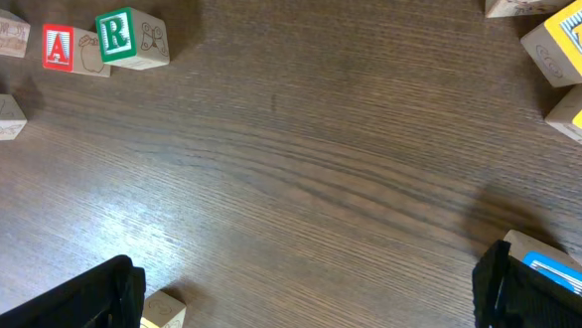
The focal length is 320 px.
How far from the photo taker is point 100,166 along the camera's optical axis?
0.265m

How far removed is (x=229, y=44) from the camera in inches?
8.25

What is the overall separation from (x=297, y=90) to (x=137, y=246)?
0.183 meters

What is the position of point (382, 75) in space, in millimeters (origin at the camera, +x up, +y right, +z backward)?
(50, 52, -180)

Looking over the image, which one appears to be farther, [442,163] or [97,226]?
[97,226]

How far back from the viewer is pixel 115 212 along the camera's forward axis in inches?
10.49

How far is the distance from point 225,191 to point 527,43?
192 millimetres

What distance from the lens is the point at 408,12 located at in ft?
0.562

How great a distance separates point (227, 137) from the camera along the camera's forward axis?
0.722 ft

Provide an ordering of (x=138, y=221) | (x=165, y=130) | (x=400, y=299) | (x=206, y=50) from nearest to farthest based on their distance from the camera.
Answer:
(x=400, y=299)
(x=206, y=50)
(x=165, y=130)
(x=138, y=221)

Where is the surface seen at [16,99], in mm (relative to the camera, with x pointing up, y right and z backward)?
(58, -248, -289)

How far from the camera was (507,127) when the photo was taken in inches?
6.43

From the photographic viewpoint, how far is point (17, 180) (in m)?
0.305

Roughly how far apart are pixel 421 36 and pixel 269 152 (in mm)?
112

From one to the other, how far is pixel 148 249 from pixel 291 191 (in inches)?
5.34

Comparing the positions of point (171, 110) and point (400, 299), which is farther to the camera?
point (171, 110)

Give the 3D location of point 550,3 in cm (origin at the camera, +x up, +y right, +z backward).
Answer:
(6.9, 11.2, -13.5)

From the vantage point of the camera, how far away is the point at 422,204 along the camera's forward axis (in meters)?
0.183

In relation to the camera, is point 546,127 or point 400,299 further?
point 400,299

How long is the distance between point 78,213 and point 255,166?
7.09 inches

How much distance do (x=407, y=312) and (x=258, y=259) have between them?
0.101 metres

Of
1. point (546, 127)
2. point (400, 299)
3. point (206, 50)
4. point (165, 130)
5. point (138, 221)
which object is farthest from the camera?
point (138, 221)

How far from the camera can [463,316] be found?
0.184 metres
